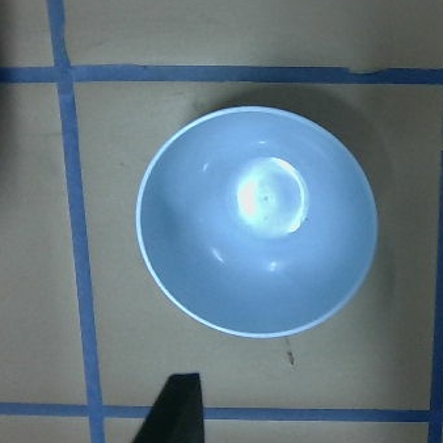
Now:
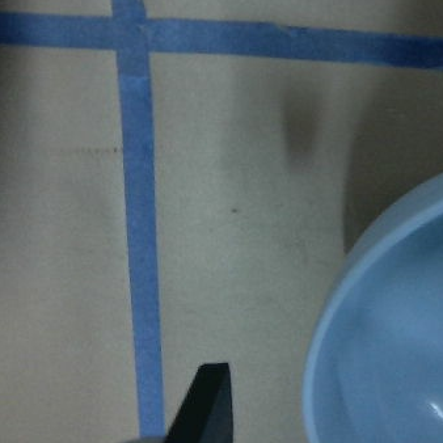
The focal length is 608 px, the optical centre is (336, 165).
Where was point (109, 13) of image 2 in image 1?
[52, 64]
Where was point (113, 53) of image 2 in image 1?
[55, 83]
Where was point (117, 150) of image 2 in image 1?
[59, 133]
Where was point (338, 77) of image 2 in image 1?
[166, 89]
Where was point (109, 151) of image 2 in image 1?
[55, 134]
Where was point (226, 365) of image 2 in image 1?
on the gripper
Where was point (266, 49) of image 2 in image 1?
[129, 77]
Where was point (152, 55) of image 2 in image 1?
[74, 84]
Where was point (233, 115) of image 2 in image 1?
[116, 112]
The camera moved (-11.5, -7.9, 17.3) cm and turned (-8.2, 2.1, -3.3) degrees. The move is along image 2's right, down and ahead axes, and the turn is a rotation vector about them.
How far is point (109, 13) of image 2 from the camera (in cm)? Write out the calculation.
In image 1: (52, 64)
Lens distortion: small
Corrected for the turn = (52, 64) rotated by (8.2, -2.1, 3.3) degrees = (22, -49)
Parallax in x = 22 - 109 = -87 px
Pixels from centre = 22 - 336 = -314 px
Depth = (focal length * move right - pixels from centre * move ahead) / parallax = (608 * (-11.5) - (-314) * 17.3) / (-87) = (-6992 - (-5432.2)) / (-87) = -1559.8 / (-87) = 17.9 cm
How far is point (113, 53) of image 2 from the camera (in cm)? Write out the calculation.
In image 1: (55, 83)
Lens distortion: small
Corrected for the turn = (55, 83) rotated by (8.2, -2.1, 3.3) degrees = (26, -28)
Parallax in x = 26 - 113 = -87 px
Pixels from centre = 26 - 336 = -310 px
Depth = (focal length * move right - pixels from centre * move ahead) / parallax = (608 * (-11.5) - (-310) * 17.3) / (-87) = (-6992 - (-5363)) / (-87) = -1629 / (-87) = 18.7 cm
